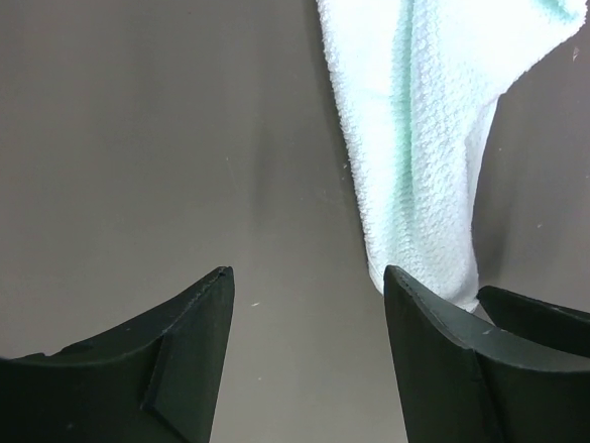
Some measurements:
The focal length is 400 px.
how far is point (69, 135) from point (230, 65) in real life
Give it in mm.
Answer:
79
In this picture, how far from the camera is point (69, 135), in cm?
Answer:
17.6
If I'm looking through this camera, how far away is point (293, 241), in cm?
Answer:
21.8
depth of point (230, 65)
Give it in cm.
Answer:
18.4
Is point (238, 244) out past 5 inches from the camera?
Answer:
yes
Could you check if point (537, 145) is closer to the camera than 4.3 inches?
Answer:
no
